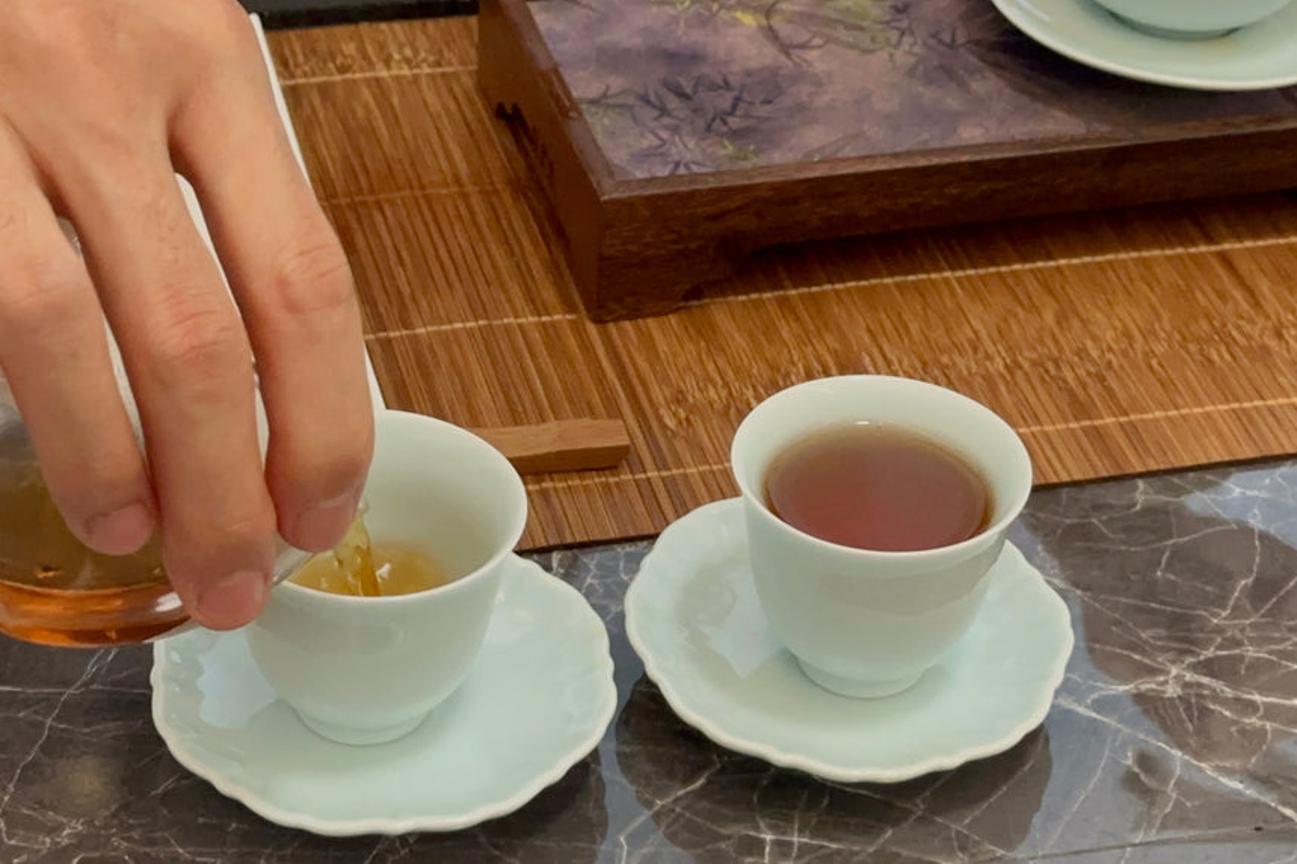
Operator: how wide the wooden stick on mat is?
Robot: 0.5 inches.
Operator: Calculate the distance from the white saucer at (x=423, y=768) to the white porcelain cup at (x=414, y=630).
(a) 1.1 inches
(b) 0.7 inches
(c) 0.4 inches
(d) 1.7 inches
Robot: d
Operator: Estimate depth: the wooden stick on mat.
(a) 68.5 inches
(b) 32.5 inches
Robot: b
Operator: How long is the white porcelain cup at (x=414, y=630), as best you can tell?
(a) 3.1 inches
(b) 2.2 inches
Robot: a
